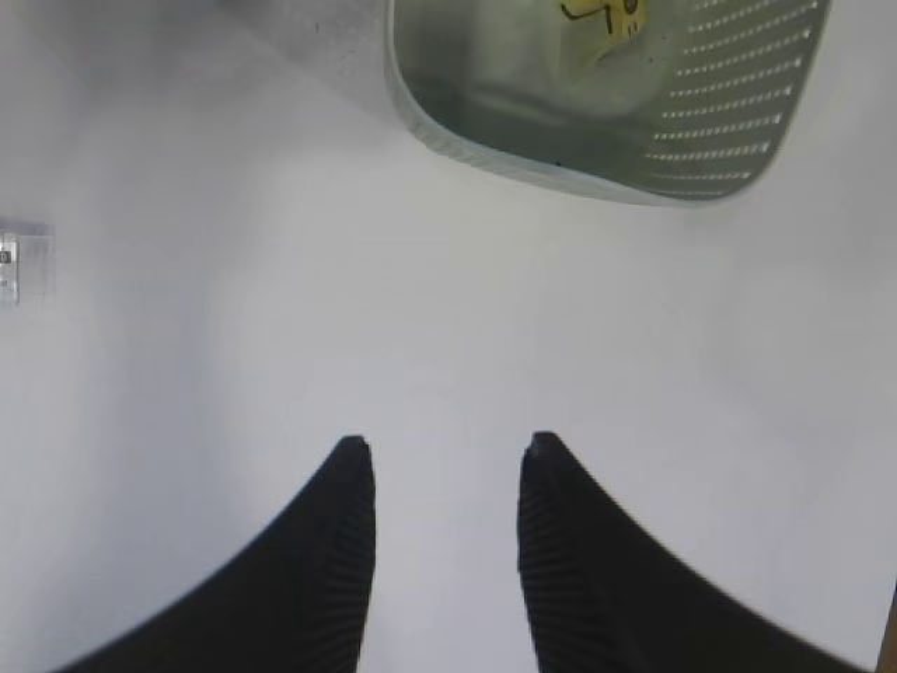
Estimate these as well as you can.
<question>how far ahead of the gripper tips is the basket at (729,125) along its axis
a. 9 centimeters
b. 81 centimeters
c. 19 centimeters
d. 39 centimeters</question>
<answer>c. 19 centimeters</answer>
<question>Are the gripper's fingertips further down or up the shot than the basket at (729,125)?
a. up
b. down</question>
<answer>b. down</answer>
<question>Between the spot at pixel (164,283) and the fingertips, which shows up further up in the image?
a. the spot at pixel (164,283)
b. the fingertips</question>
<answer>a. the spot at pixel (164,283)</answer>
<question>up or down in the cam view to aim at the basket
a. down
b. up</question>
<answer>b. up</answer>
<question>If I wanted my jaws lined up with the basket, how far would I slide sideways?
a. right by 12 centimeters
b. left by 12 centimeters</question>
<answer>a. right by 12 centimeters</answer>
